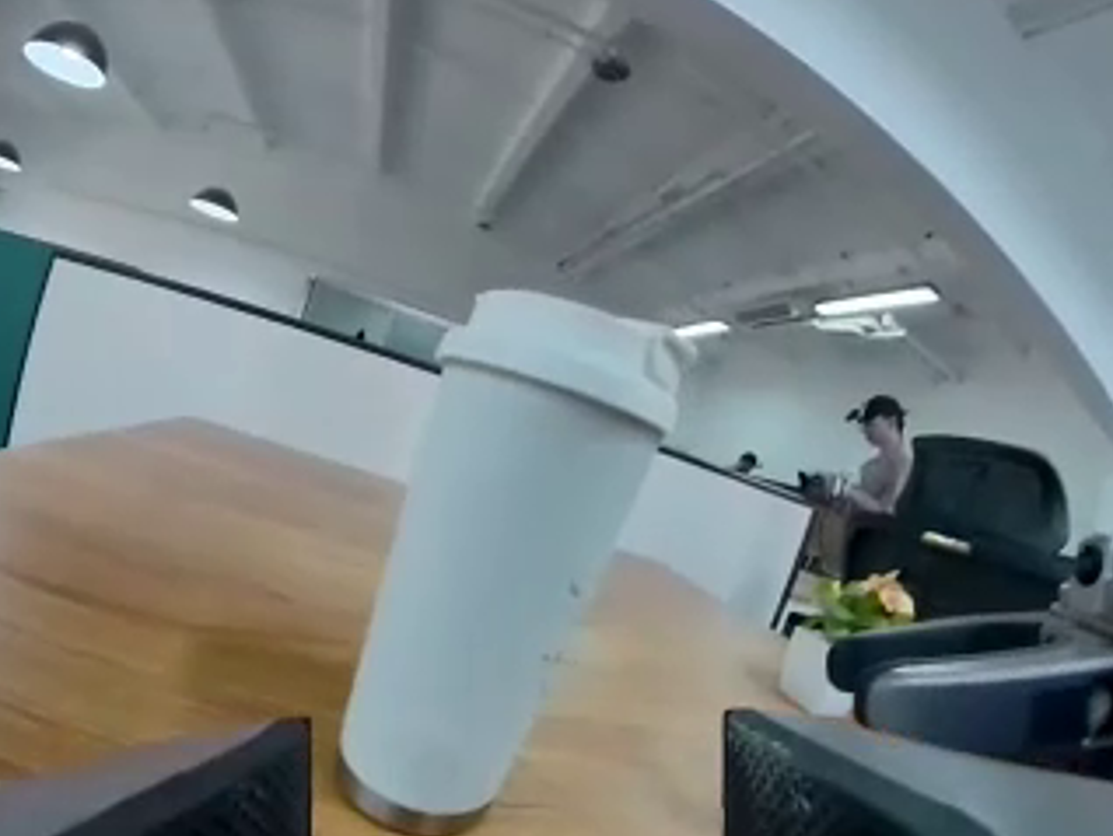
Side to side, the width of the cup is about 75 mm.
